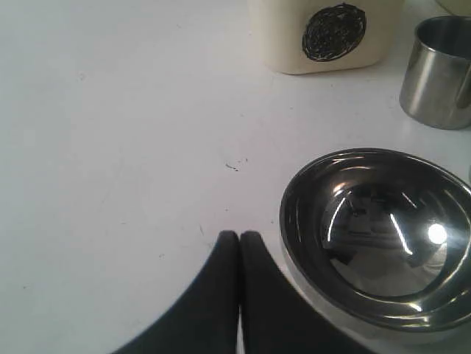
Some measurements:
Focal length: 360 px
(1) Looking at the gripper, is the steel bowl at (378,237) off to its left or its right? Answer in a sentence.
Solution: To grasp the steel bowl at (378,237), the jaws have to slide right.
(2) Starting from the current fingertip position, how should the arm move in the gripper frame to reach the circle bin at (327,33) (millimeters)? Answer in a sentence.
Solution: The gripper-frame move from the fingertips to the circle bin at (327,33) is 96 mm to the right, 62 mm up and 301 mm forward.
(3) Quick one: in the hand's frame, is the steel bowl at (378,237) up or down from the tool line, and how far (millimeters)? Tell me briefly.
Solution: Move the gripper 61 mm down.
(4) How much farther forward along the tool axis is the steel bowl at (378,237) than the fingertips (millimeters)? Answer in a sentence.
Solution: The steel bowl at (378,237) lies ahead of the gripper tips, along the gripper axis, by 109 mm.
